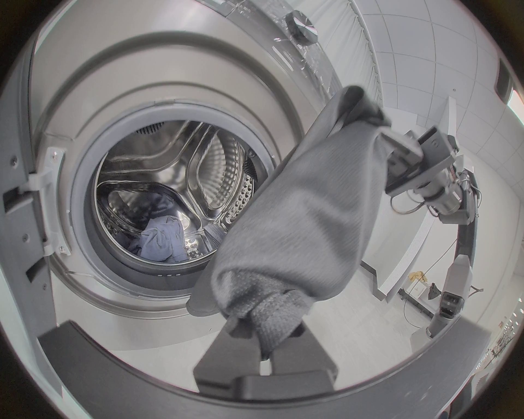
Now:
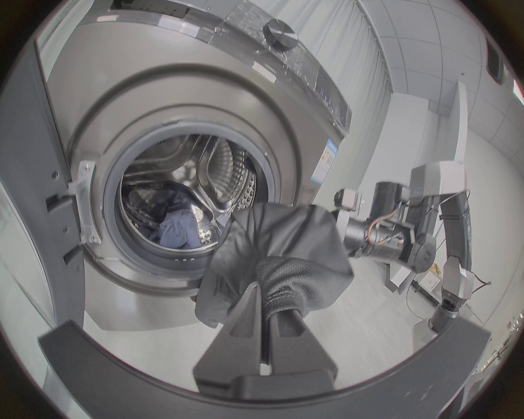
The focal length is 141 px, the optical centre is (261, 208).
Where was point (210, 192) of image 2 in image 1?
[199, 197]
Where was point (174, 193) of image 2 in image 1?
[159, 197]
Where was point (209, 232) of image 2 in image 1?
[195, 242]
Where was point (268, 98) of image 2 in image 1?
[281, 92]
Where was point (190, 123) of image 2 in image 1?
[188, 106]
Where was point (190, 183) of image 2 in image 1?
[177, 187]
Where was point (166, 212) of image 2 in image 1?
[149, 218]
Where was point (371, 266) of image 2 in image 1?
[358, 275]
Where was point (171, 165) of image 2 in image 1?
[158, 164]
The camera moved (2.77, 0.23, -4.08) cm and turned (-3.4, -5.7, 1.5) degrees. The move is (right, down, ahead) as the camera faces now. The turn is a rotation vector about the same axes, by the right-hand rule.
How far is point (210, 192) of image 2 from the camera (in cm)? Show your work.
Match in image 1: (199, 197)
Lens distortion: small
Without the rotation = (199, 197) rotated by (3.4, 5.7, -1.5) degrees = (214, 191)
Parallax in x = 214 - 210 = 4 px, too small to triangulate
Depth ≈ 52.9 cm
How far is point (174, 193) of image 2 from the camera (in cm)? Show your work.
Match in image 1: (159, 197)
Lens distortion: too large to triangulate
Depth ≈ 50.4 cm
